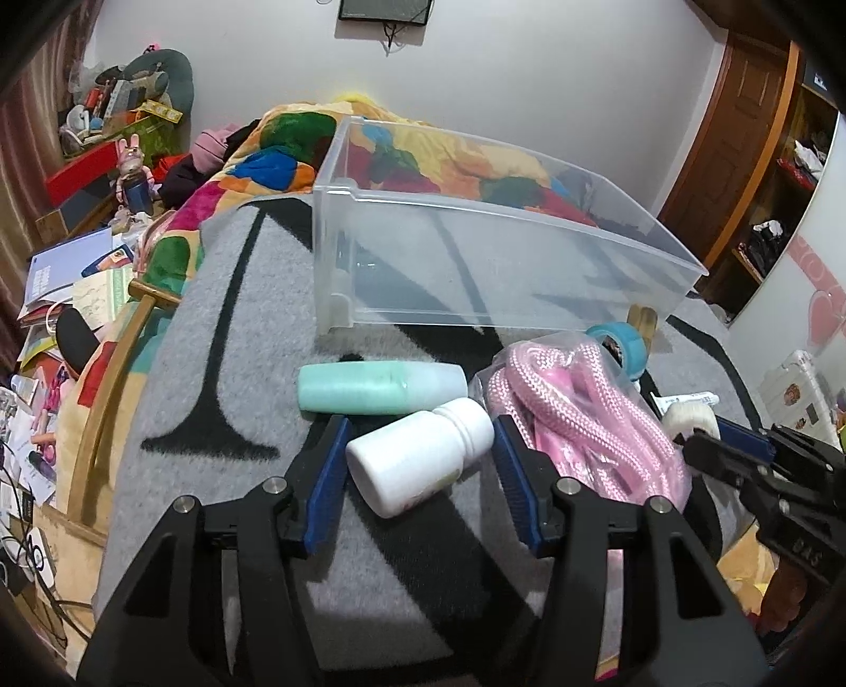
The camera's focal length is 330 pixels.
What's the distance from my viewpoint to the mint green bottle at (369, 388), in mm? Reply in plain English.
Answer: The mint green bottle at (369, 388) has a depth from the camera of 127mm.
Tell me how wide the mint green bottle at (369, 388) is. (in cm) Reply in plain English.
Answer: Edge to edge, the mint green bottle at (369, 388) spans 2.3cm.
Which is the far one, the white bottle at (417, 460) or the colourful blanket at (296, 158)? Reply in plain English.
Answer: Seen from the camera, of the white bottle at (417, 460) and the colourful blanket at (296, 158) the further one is the colourful blanket.
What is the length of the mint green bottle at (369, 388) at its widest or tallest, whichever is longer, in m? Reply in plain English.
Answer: The overall length of the mint green bottle at (369, 388) works out to 0.070m.
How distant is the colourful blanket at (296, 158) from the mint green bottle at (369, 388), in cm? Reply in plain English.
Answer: The estimated distance from the colourful blanket at (296, 158) to the mint green bottle at (369, 388) is 61.1cm.
